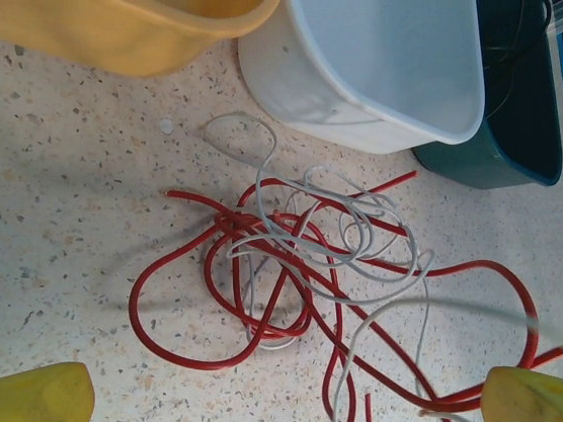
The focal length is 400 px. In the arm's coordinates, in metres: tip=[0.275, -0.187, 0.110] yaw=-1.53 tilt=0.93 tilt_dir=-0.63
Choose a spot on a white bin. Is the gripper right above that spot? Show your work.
White bin: pixel (376, 76)
Where the gripper would land: (138, 358)
Offset right in the image ≈ 0.157 m
Offset up in the image ≈ 0.198 m
Image right, in the arm's axes = (cos(yaw), sin(yaw)) = (cos(-1.53), sin(-1.53)) = (0.041, -0.999)
Image up, in the arm's axes = (-sin(yaw), cos(yaw)) = (0.999, 0.041)
Move = offset right · image right + offset up · image up = 0.157 · (0.041, -0.999) + 0.198 · (0.999, 0.041) = (0.204, -0.149) m
New position = tip + move = (0.275, -0.187) + (0.204, -0.149) = (0.479, -0.336) m
Length of the move = √(0.204² + (-0.149)²) = 0.253 m
Lined up (within 0.02 m)? 0.253 ≥ 0.02, so no
